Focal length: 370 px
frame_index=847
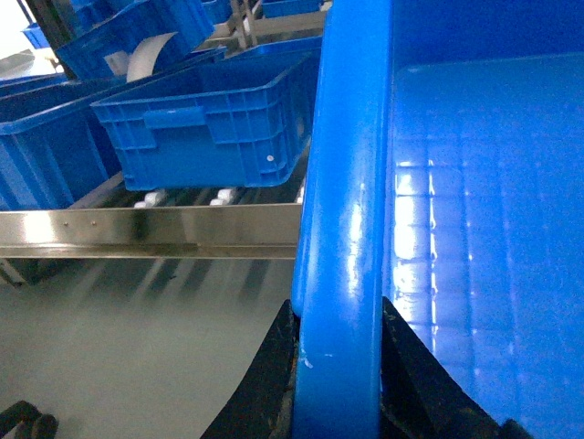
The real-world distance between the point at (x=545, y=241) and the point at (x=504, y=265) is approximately 29 mm.
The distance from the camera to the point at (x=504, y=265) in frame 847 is 215 mm.
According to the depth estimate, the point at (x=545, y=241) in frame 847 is 217 mm from the camera.
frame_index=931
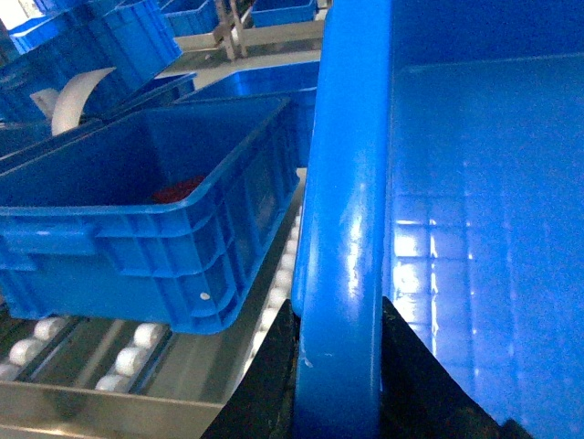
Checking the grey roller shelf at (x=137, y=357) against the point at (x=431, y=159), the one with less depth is the point at (x=431, y=159).
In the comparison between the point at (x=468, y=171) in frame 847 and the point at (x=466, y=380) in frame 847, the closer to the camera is the point at (x=466, y=380) in frame 847.
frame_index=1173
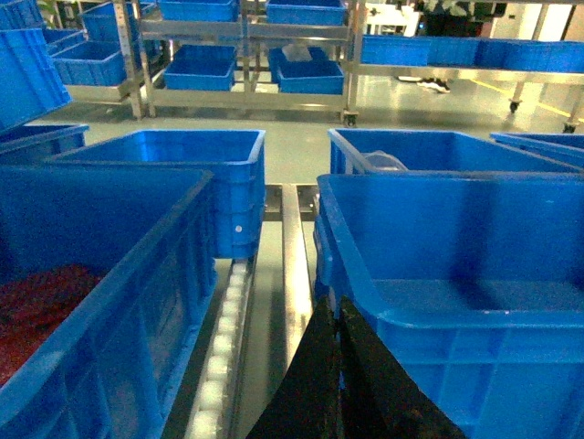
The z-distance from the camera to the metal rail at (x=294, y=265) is 595 mm.
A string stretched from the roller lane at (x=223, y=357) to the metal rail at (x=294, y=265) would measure 218 mm.
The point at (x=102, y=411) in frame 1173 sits 209 mm from the camera.
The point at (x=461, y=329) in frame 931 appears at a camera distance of 210 mm.
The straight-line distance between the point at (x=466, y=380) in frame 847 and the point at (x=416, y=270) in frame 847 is 64 mm.
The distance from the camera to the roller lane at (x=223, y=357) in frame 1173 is 407 mm.
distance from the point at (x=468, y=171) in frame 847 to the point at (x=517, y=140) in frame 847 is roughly 39 mm
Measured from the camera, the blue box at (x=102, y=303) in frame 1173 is 207 mm away.
